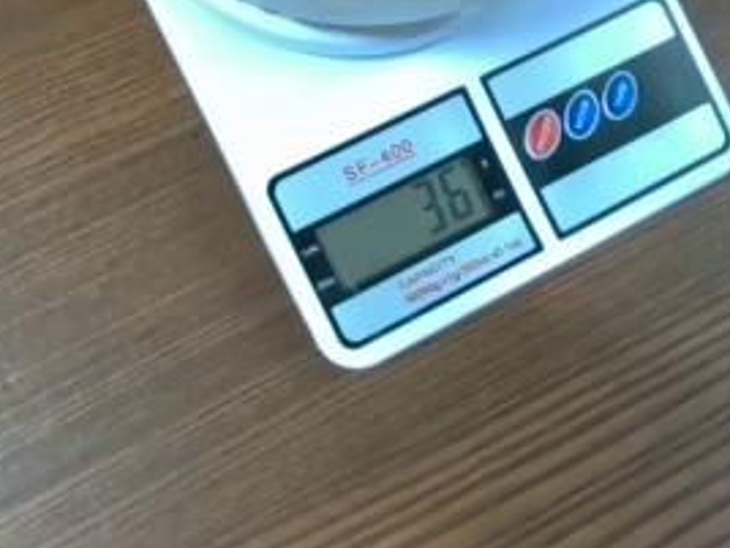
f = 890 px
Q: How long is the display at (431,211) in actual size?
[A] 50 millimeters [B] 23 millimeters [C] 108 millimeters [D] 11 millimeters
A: [A] 50 millimeters
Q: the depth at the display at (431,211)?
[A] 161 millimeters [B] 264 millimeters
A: [B] 264 millimeters
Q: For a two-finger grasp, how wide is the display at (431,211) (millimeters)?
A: 20 millimeters
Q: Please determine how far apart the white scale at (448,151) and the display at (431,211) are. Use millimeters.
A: 19 millimeters
